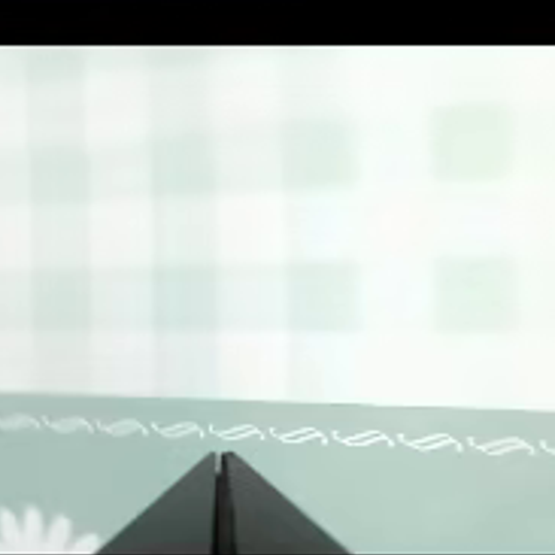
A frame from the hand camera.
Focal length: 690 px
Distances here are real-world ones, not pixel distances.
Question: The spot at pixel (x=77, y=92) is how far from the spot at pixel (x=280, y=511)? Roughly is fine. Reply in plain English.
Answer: The Euclidean distance from the spot at pixel (x=280, y=511) to the spot at pixel (x=77, y=92) measures 0.35 m.

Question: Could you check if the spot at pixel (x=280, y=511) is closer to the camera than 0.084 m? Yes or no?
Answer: No.

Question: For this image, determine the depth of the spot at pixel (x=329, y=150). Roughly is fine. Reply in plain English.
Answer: The spot at pixel (x=329, y=150) is at a depth of 0.40 m.

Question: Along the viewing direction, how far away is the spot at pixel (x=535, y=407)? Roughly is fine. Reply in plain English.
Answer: The scene depth at the spot at pixel (x=535, y=407) is 0.38 m.

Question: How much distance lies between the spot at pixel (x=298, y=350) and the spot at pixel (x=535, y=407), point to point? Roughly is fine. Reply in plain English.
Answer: The distance of the spot at pixel (x=298, y=350) from the spot at pixel (x=535, y=407) is about 0.13 m.

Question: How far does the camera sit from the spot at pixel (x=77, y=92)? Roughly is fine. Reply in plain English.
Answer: The distance between the lens and the spot at pixel (x=77, y=92) is 0.43 m.

